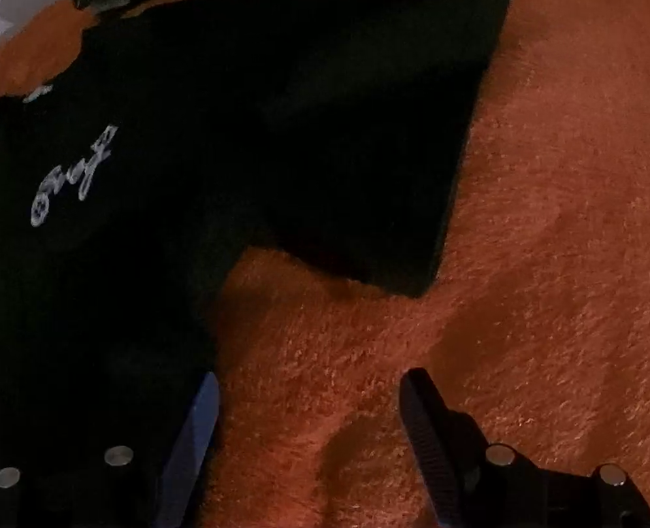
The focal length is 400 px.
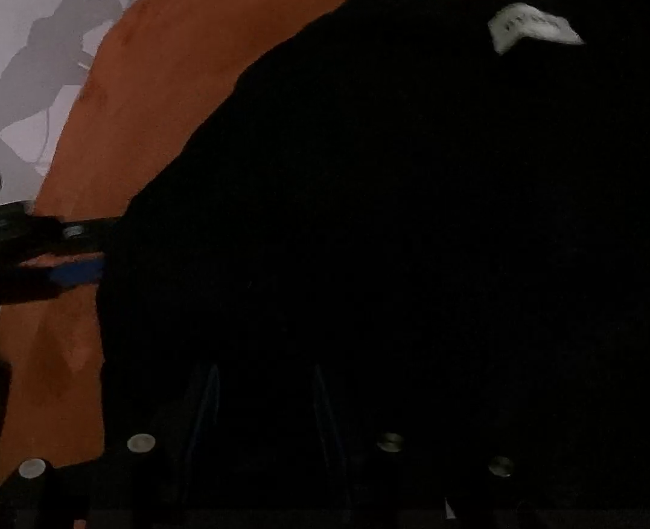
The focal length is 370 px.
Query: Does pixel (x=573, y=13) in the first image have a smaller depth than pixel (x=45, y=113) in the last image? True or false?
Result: true
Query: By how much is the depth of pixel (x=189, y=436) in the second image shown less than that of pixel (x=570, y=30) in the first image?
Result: 7.6 cm
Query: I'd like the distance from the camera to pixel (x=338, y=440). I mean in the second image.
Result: 8.6 cm
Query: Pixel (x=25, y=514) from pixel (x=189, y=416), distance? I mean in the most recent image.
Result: 5.2 cm
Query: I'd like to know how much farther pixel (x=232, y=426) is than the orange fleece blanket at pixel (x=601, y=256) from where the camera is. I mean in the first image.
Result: 2.5 cm
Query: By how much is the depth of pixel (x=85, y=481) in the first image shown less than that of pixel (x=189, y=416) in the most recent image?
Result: 2.5 cm
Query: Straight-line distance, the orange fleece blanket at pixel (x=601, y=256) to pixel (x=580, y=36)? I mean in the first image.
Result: 12.5 cm
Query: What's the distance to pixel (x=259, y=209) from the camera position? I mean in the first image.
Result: 17.0 cm
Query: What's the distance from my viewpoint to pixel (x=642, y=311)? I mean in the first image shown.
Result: 11.2 cm
